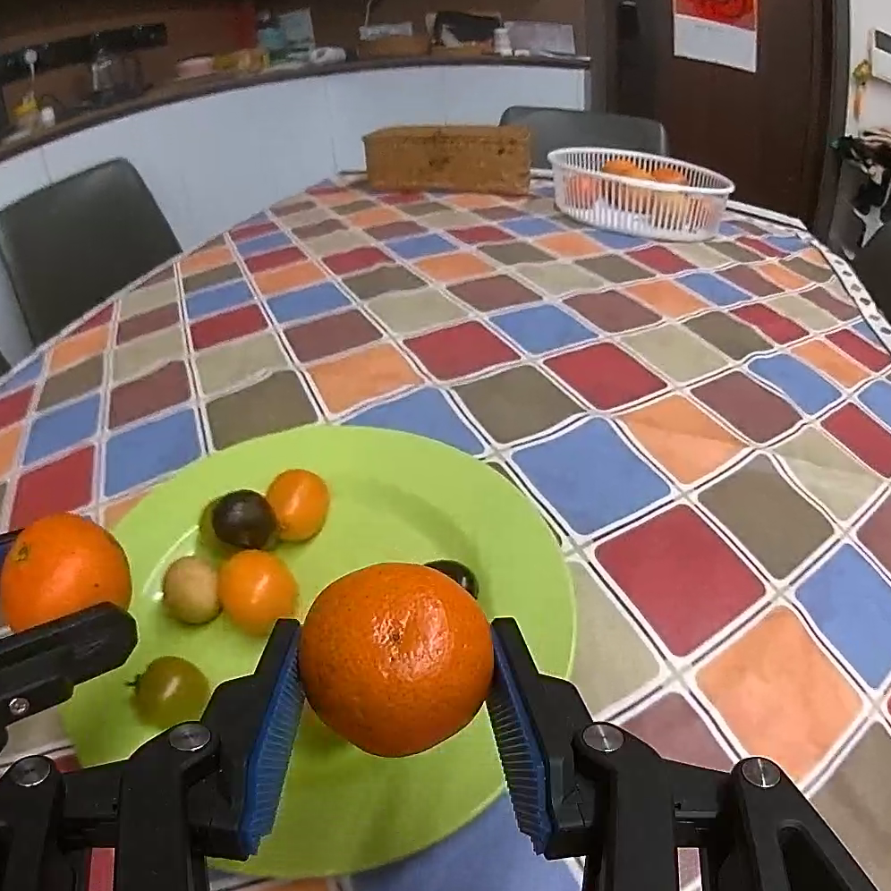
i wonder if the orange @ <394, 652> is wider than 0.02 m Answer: yes
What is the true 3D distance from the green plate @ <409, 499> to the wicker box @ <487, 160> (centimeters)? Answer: It's about 67.8 cm.
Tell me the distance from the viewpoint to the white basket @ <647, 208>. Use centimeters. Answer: I'd estimate 58.2 cm.
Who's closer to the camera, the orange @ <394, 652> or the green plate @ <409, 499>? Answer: The orange is closer.
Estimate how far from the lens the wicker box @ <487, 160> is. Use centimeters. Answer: 71.6 cm from the camera.
